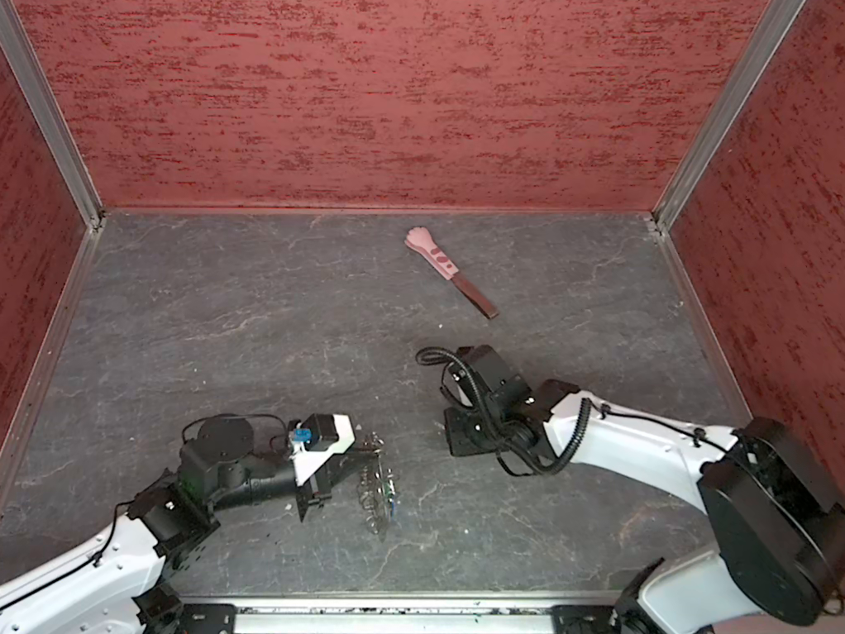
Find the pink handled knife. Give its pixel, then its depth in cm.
(420, 239), 115.3 cm
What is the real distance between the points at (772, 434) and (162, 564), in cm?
55.2
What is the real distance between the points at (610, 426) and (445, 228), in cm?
68.8
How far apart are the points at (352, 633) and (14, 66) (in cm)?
100.1
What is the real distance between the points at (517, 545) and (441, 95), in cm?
73.0
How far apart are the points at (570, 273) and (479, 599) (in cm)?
61.4
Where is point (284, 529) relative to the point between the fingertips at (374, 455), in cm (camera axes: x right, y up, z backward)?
-12.2, -14.0, -11.5
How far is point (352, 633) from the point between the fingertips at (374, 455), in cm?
24.5
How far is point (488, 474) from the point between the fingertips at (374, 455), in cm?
25.7
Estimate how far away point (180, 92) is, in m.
1.057
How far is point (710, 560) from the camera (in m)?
0.541
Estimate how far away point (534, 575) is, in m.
0.805
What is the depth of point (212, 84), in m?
1.041
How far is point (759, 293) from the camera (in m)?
0.996
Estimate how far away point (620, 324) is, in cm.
107.3
